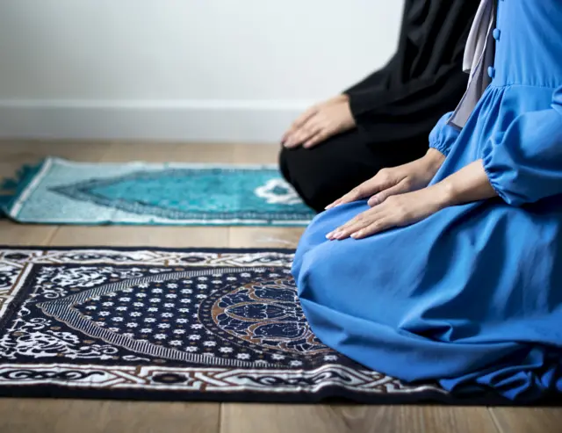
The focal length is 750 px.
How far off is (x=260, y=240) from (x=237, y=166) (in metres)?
0.75

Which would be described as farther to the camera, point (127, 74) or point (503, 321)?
point (127, 74)

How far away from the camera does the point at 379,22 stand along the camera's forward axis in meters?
2.92

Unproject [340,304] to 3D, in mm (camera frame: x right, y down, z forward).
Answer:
(101, 149, 1271)

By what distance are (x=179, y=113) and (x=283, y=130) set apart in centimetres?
42

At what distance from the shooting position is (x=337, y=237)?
1298 mm

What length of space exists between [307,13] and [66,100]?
3.32ft

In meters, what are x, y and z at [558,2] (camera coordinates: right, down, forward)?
(0.43, -0.33, 1.17)

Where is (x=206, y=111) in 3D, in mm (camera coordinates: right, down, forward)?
(-295, -415, 2977)

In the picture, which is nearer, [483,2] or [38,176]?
[483,2]

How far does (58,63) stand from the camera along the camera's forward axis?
9.57ft

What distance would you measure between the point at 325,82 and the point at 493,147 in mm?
1897

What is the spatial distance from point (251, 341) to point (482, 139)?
531mm

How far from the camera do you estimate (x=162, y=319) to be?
141 centimetres

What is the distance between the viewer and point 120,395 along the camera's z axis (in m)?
1.14

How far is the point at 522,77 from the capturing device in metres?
1.21

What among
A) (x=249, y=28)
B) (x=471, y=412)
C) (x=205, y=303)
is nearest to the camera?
(x=471, y=412)

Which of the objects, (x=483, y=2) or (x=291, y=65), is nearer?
(x=483, y=2)

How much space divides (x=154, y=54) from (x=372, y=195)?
170 centimetres

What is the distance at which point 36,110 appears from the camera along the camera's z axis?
2.96 metres

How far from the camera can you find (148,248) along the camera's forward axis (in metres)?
1.79

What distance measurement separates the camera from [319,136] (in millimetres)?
2039

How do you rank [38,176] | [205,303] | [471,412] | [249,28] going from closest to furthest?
[471,412]
[205,303]
[38,176]
[249,28]
